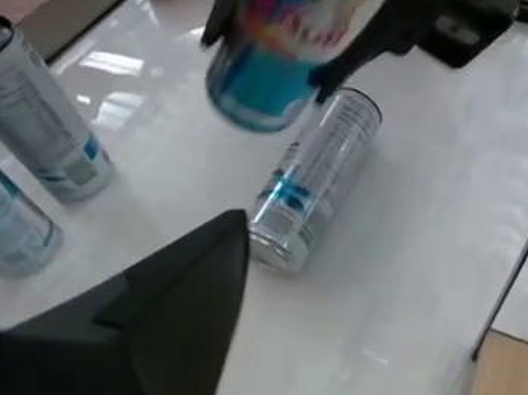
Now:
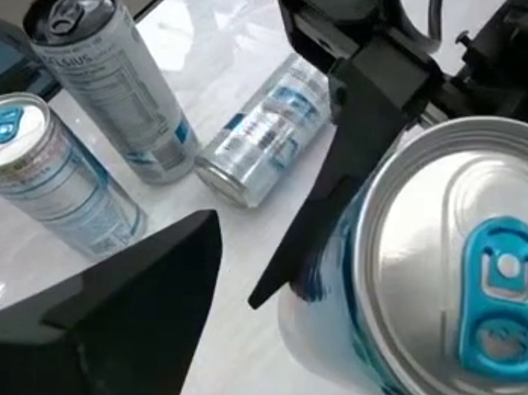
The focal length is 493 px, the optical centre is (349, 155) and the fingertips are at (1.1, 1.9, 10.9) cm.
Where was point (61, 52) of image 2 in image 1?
out of view
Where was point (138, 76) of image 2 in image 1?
[40, 95]
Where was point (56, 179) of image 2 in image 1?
out of view
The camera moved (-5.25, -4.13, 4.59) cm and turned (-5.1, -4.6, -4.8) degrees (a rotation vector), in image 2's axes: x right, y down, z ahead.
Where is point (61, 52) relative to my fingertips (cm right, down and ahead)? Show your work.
Match in image 1: out of view, so can't triangulate
Estimated depth ~ 27.5 cm
Right of the camera ~ -16.3 cm
Down from the camera ~ -5.8 cm
Offset = (right, down, depth) - fingertips = (-16.3, -5.8, 27.5) - (1.1, 1.9, 10.9) = (-17.4, -7.7, 16.6) cm
Between the fingers? no
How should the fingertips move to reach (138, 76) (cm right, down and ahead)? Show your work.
Match in image 1: (40, 95)
Lens distortion: small
Without the rotation = (40, 95) rotated by (5.1, 4.6, 4.8) degrees = (96, 30)
Shift in y = 30 - 76 = -46 px
Pixels from centre = 30 - 155 = -125 px
Depth = (focal length * move down - pixels from centre * move ahead) / shift = (493 * (-4.13) - (-125) * 4.59) / (-46) = (-2036.09 - (-573.75)) / (-46) = -1462.34 / (-46) = 31.8 cm
Right of the camera = (x - centre x) * depth / focal length = (138 - 349) * 31.8 / 493 = -13.6 cm
Down from the camera = (y - centre y) * depth / focal length = (76 - 155) * 31.8 / 493 = -5.1 cm
Offset = (right, down, depth) - fingertips = (-13.6, -5.1, 31.8) - (1.1, 1.9, 10.9) = (-14.7, -7.0, 20.9) cm
Between the fingers? no
